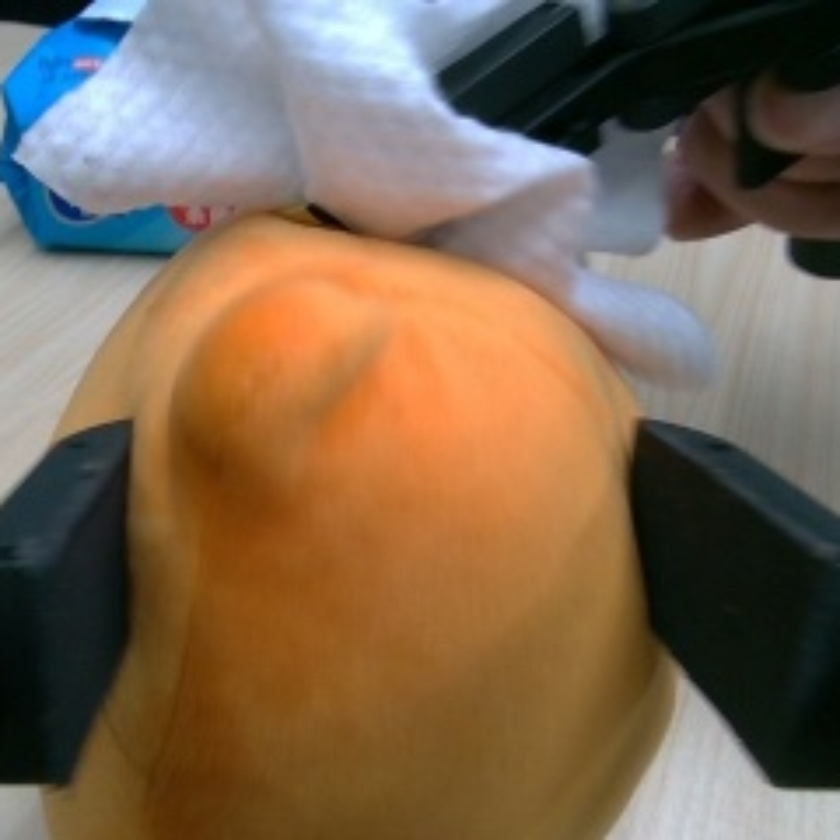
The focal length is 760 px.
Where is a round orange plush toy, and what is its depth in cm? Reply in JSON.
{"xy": [393, 680], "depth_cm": 7.3}
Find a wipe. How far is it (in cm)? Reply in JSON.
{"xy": [260, 106], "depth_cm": 10.4}
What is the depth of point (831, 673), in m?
0.064
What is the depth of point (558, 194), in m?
0.107
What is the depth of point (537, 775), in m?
0.077
